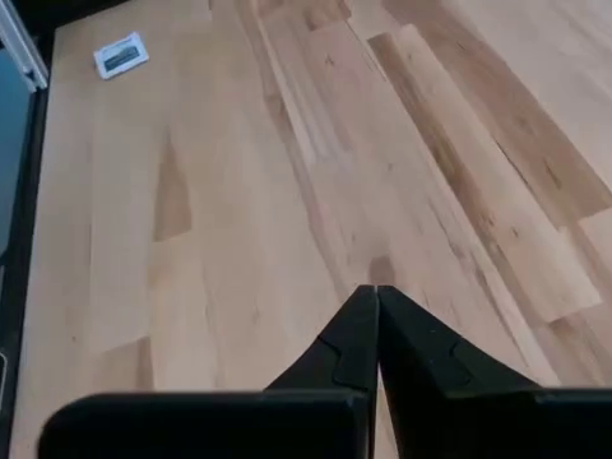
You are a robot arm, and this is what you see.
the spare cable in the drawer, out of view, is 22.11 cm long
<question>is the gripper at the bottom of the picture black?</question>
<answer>yes, the gripper parts at the bottom are black.</answer>
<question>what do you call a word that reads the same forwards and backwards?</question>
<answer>it's called a palindrome.</answer>
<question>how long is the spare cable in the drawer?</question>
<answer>the spare cable is 22.11 cm long.</answer>
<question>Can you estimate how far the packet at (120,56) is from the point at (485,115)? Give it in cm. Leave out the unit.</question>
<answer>36.6</answer>
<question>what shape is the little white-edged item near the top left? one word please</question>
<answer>rectangular</answer>
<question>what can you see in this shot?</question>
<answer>there's a wooden surface, a small white-edged item with a dark picture on it, black gripper parts at the bottom and a dark edge with something blue-grey on the left.</answer>
